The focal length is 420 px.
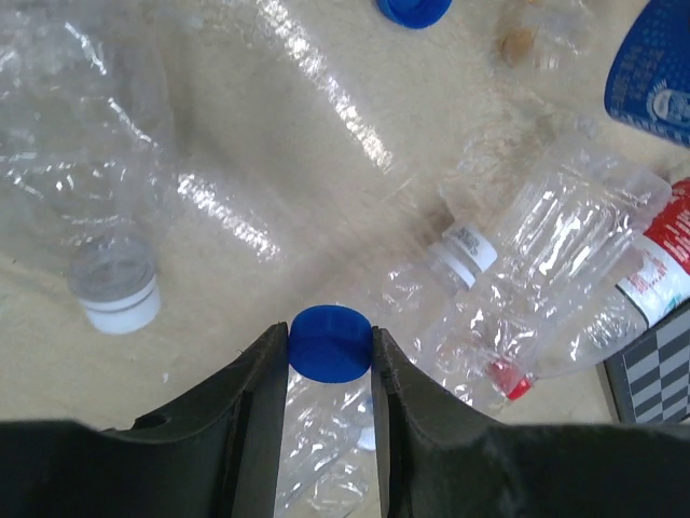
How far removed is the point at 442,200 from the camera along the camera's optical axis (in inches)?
9.14

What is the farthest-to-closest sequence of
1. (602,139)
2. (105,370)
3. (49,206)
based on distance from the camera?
(602,139) > (105,370) > (49,206)

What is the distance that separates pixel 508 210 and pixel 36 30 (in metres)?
0.223

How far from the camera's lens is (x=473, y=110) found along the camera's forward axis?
0.207 m

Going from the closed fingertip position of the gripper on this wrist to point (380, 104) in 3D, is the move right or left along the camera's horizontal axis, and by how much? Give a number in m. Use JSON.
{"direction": "right", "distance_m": 0.021}

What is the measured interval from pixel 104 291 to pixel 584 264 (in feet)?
0.731

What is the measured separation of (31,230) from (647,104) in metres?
0.228

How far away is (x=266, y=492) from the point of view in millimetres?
94

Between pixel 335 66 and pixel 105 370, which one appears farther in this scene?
pixel 105 370

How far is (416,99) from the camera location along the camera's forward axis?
0.633 feet

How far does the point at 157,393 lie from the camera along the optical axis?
0.242m

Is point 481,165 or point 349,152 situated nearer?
point 349,152

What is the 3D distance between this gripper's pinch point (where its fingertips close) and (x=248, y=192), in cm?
8.1

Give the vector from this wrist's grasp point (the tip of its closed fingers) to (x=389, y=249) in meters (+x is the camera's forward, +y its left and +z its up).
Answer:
(0.091, -0.030, 0.032)

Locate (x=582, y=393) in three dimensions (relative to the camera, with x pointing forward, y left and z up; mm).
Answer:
(451, -250, -142)

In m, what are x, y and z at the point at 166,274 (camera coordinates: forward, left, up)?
(0.200, 0.089, -0.006)

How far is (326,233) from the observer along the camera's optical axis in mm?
218

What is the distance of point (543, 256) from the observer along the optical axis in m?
0.217

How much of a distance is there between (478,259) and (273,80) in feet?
0.423

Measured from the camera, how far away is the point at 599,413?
1.657 ft

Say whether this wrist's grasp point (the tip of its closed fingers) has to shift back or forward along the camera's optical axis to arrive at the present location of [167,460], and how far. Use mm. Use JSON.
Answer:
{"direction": "back", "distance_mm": 102}

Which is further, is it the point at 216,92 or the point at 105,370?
the point at 105,370

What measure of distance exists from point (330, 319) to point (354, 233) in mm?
92

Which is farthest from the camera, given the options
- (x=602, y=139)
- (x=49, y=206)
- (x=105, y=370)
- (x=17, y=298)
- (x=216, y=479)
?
(x=602, y=139)

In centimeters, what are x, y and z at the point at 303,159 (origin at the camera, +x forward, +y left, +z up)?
(19.1, 2.2, 4.7)

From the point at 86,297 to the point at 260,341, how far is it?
0.282 feet

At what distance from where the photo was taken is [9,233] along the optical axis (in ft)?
0.544
